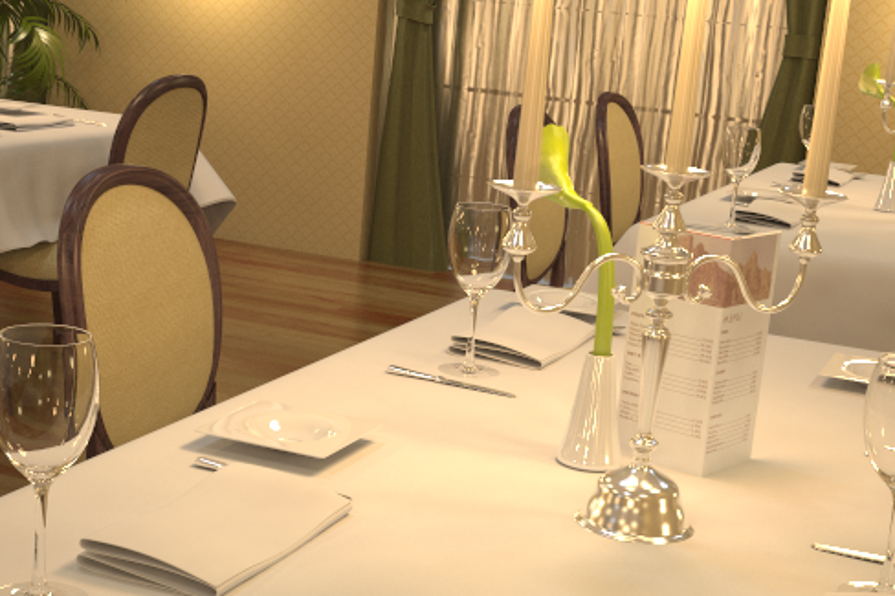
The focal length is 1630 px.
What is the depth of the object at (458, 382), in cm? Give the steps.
Edges: (387, 368), (515, 397)
Physical span ≈ 17.3 cm
Apparent span = sqrt((515 - 387)^2 + (397 - 368)^2) = 131 px
Distance from the camera = focal length * physical span / apparent span = 1630 * 17.3 / 131 = 215.3 cm
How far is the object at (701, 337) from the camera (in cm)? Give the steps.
Edges: (722, 231), (675, 471)
Physical span ≈ 27.8 cm
Apparent span = sqrt((722 - 675)^2 + (471 - 231)^2) = 245 px
Distance from the camera = focal length * physical span / apparent span = 1630 * 27.8 / 245 = 185.0 cm
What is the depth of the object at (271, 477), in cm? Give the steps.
Edges: (195, 459), (351, 497)
Physical span ≈ 16.8 cm
Apparent span = sqrt((351 - 195)^2 + (497 - 459)^2) = 161 px
Distance from the camera = focal length * physical span / apparent span = 1630 * 16.8 / 161 = 170.1 cm
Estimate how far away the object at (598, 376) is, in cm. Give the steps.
Edges: (565, 128), (589, 470)
Physical span ≈ 38.9 cm
Apparent span = sqrt((589 - 565)^2 + (470 - 128)^2) = 343 px
Distance from the camera = focal length * physical span / apparent span = 1630 * 38.9 / 343 = 184.9 cm
